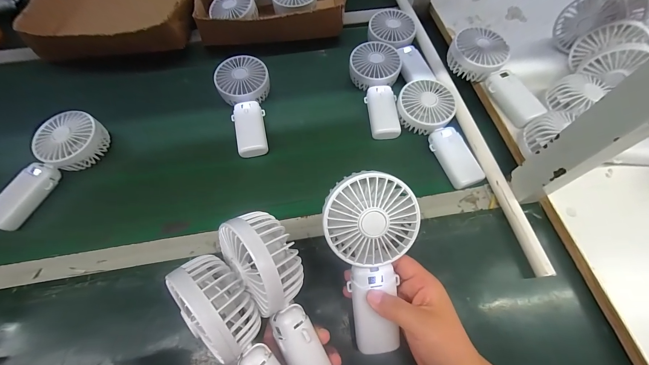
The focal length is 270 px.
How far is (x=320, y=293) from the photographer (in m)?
0.344

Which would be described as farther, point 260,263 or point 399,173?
point 399,173

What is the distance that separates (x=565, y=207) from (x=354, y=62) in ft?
1.210

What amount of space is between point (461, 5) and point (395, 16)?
149mm

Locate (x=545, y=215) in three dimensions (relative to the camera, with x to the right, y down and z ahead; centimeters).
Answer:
(29.4, 4.4, 36.3)

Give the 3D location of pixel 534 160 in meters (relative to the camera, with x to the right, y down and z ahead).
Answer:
(0.249, -0.026, 0.324)

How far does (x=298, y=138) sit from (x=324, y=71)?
15.0 cm

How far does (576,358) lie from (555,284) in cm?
7.7

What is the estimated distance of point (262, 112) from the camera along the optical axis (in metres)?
0.446

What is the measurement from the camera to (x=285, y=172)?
1.602 feet

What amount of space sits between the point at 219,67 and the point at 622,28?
23.73 inches

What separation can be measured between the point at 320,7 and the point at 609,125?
531 mm

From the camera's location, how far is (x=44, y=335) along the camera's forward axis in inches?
12.24

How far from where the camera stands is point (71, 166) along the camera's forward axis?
40.5 cm

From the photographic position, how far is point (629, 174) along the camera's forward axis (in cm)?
36.7

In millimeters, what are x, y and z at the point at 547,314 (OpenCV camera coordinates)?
(260, 154, 319)

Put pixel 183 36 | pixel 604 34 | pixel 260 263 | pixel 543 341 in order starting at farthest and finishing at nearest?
1. pixel 183 36
2. pixel 604 34
3. pixel 543 341
4. pixel 260 263

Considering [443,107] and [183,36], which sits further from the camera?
[183,36]

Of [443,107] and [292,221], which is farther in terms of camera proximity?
[443,107]

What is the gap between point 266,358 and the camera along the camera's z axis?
219mm

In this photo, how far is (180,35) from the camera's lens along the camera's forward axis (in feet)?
1.667

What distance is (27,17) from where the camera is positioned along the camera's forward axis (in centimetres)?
49.4

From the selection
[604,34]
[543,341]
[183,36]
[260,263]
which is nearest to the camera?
[260,263]
